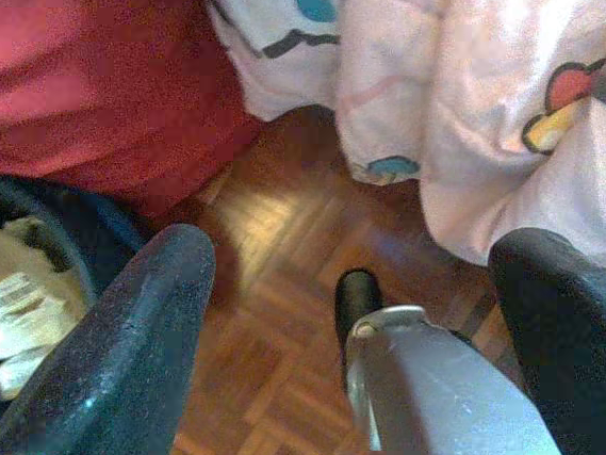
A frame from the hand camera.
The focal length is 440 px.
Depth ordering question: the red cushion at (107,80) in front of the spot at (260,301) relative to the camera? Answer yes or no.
Yes.
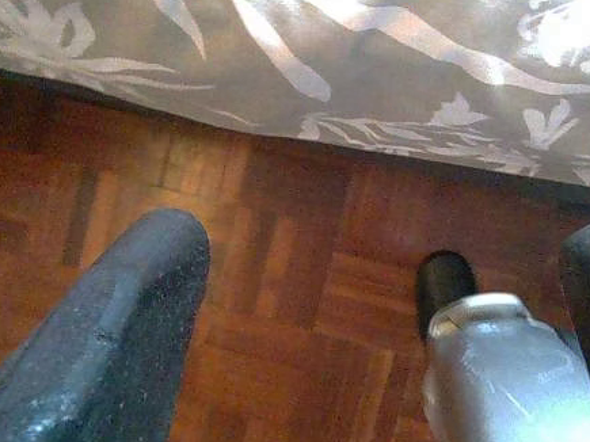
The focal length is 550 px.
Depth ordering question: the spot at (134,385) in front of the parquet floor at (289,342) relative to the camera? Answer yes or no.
Yes.
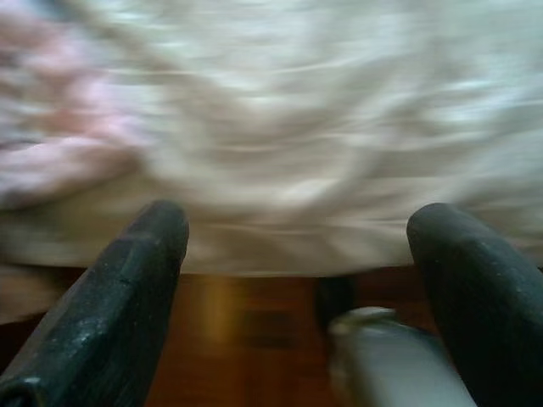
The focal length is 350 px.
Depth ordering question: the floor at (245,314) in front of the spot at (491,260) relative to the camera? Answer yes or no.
No.
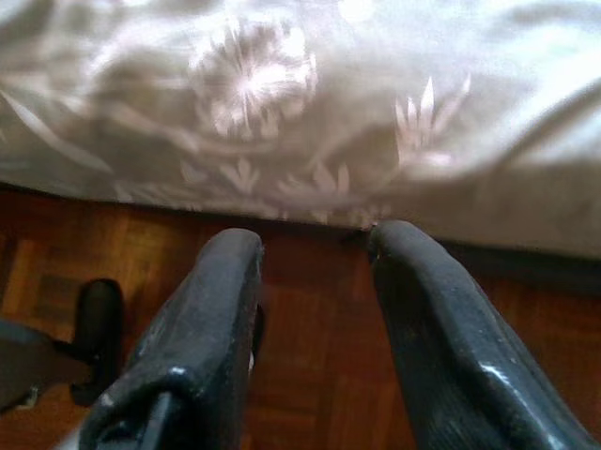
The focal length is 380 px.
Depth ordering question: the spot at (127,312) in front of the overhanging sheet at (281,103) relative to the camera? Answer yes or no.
No.
